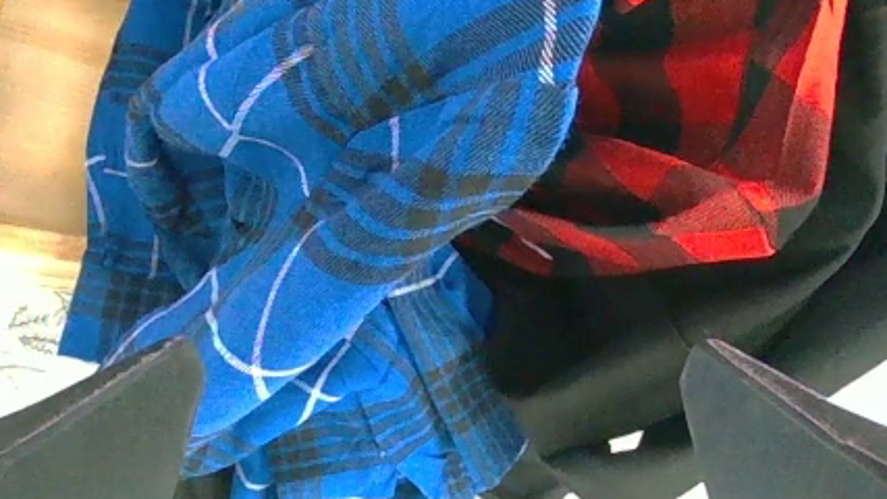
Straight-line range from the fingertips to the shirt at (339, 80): 9.5 cm.
